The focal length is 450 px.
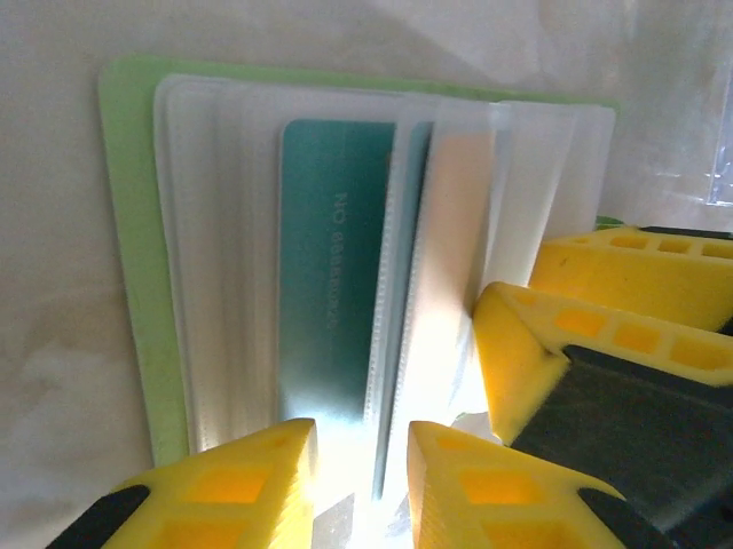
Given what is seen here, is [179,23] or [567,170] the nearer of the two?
[179,23]

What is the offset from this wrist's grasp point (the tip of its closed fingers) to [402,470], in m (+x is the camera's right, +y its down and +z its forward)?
(0.012, 0.023, 0.040)

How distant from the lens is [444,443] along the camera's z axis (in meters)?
0.079

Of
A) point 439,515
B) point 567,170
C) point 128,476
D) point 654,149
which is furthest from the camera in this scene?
point 654,149

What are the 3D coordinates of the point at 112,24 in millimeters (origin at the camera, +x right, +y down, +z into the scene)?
(-35, -36, 63)

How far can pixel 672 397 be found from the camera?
8.1 centimetres

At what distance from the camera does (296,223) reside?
0.086 metres

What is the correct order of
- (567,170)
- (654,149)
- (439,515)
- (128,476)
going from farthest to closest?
(654,149)
(567,170)
(128,476)
(439,515)

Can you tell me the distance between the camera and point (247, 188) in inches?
3.14

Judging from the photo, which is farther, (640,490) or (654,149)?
(654,149)

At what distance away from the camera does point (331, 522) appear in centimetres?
12.8

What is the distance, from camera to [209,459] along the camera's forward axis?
0.238 ft

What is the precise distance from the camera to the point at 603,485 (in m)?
0.065

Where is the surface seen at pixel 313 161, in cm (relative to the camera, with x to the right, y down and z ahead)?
(-0.8, -2.2, 8.3)

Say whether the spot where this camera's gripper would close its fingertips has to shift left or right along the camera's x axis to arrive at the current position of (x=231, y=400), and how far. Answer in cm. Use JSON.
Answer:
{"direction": "left", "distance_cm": 2.7}

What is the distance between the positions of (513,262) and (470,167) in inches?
1.53

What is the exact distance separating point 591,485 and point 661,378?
0.033 m

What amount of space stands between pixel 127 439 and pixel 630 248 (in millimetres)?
141

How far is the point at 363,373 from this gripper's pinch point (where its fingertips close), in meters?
0.019

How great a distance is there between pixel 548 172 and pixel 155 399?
119 mm

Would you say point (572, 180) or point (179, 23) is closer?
point (179, 23)

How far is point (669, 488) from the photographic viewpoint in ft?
0.286

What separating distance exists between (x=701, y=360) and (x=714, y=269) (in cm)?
4.5

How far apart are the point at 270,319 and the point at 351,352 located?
24 millimetres

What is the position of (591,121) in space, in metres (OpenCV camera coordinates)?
(0.075, -0.050, 0.144)

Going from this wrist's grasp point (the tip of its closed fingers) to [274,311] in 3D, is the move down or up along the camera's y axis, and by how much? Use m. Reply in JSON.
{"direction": "up", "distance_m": 0.028}

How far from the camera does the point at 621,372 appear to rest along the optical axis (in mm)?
86
